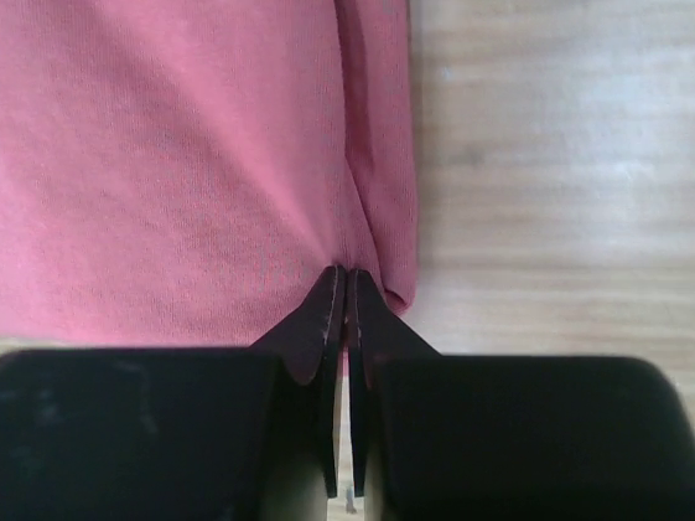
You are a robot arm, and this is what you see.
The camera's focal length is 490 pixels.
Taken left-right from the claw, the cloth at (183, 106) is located 4.8 cm left.
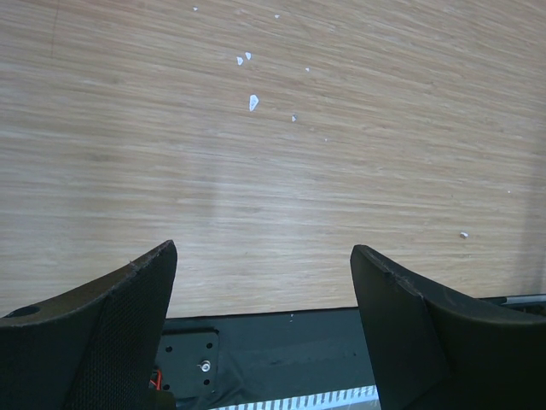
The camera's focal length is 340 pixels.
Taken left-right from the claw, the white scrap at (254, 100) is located 1.4 cm left.
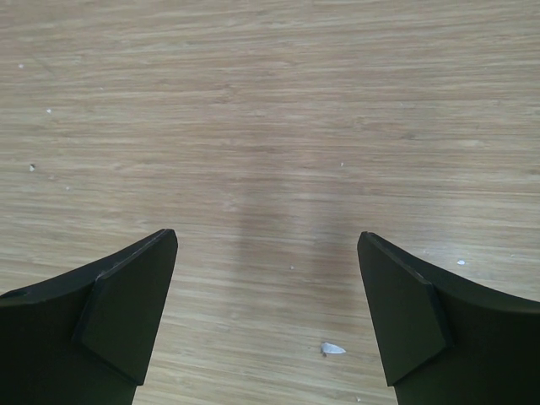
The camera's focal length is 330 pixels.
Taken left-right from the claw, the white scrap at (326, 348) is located 4.1 cm right.
